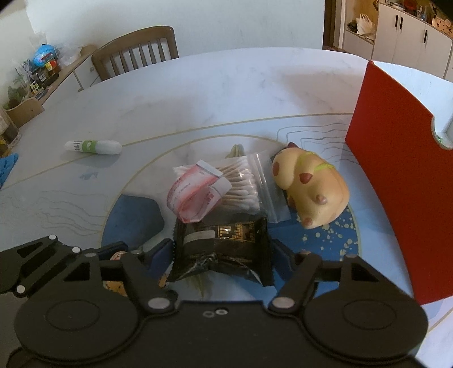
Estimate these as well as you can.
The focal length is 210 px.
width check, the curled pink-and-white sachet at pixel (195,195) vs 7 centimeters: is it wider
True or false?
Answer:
false
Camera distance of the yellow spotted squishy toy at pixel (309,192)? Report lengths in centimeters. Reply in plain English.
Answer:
From the lens, the yellow spotted squishy toy at pixel (309,192) is about 13.5 centimeters away.
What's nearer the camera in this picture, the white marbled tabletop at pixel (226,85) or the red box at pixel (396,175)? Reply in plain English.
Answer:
Comparing the white marbled tabletop at pixel (226,85) and the red box at pixel (396,175), the smaller distance from the camera belongs to the red box.
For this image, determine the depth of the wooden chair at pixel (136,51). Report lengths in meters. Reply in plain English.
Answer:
In camera coordinates, the wooden chair at pixel (136,51) has a depth of 0.800 meters.
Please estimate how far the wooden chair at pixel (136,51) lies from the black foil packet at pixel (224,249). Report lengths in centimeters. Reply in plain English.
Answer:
The wooden chair at pixel (136,51) and the black foil packet at pixel (224,249) sit about 108.5 centimeters from each other.
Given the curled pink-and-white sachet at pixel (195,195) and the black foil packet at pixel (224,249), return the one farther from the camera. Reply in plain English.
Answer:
Between the curled pink-and-white sachet at pixel (195,195) and the black foil packet at pixel (224,249), the object deeper in the scene is the curled pink-and-white sachet.
